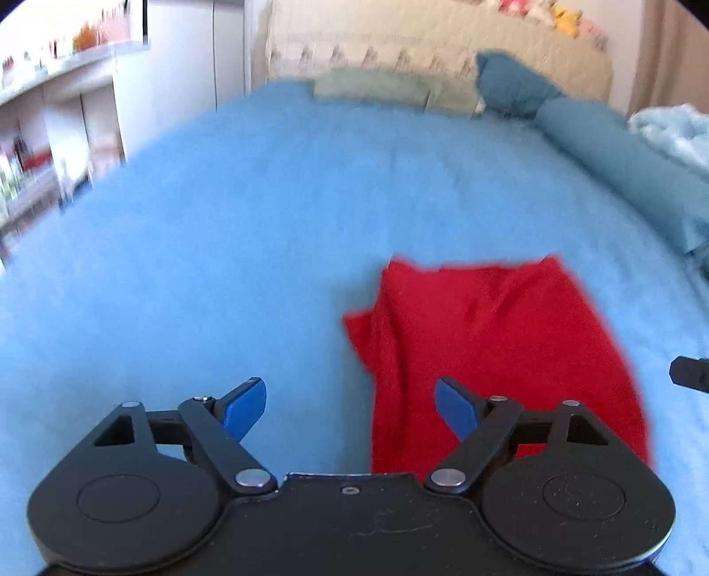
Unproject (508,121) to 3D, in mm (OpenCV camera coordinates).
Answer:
(602, -731, 1011)

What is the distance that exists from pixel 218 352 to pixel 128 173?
0.461 metres

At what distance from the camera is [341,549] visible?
0.140 ft

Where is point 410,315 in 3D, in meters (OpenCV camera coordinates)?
(0.048, 0.004, 0.272)

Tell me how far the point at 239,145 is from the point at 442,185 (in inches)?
16.00

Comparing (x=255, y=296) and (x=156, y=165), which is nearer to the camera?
(x=255, y=296)

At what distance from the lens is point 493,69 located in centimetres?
107.4

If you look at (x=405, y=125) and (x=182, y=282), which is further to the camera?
(x=405, y=125)

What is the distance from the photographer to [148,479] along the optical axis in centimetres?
5.2

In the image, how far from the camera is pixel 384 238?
0.364 m

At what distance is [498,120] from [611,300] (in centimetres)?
100.3

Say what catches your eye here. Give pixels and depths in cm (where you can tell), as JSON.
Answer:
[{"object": "pale blue blanket", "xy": [674, 129]}, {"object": "blue bedspread", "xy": [248, 231], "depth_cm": 35.8}, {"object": "small red garment", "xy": [496, 337], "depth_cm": 26.3}, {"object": "teal bolster", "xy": [621, 155]}]

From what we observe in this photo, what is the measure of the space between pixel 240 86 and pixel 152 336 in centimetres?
163.6

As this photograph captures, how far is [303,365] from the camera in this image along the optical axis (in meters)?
0.241

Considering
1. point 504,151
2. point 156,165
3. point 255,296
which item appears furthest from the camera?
point 504,151

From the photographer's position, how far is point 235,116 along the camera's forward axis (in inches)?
29.29

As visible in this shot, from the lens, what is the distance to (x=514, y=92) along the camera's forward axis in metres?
1.062

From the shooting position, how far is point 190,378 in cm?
22.2
